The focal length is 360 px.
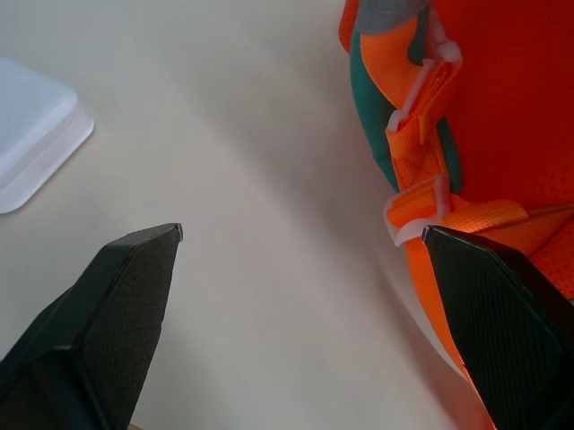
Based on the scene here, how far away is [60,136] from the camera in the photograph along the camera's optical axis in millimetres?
191

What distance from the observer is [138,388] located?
7.4 cm

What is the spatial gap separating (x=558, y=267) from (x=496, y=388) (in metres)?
0.050

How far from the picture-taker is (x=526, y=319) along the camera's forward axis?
6.2 cm

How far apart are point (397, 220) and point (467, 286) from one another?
0.059 meters

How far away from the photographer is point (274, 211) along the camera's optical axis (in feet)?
0.628

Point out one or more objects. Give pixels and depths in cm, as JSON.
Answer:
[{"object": "orange strap", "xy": [421, 160], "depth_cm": 14.2}]

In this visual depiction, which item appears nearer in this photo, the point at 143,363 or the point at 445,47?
the point at 143,363

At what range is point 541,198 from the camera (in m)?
0.111

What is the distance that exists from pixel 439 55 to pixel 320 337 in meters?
0.126

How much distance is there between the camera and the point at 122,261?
6.9cm

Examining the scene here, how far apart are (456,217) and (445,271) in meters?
0.024

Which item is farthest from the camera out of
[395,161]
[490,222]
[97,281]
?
[395,161]

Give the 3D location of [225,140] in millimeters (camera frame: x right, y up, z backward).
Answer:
(-34, 45, -215)

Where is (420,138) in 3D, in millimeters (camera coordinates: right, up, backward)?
(53, 30, -136)

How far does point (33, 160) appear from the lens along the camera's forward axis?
18.2 centimetres

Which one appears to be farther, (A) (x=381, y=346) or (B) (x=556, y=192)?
(A) (x=381, y=346)

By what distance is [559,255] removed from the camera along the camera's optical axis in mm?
99
